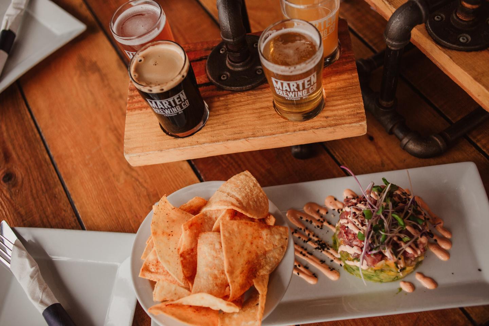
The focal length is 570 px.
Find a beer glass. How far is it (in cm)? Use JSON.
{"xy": [293, 68], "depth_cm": 50.5}
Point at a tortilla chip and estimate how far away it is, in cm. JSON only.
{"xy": [168, 236], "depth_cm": 57.0}
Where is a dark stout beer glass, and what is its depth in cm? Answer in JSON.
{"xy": [169, 87], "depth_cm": 52.5}
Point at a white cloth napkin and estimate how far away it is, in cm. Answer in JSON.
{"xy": [31, 278], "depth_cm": 62.7}
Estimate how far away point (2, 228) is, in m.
0.670
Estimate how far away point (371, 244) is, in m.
0.565
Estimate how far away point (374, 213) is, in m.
0.569
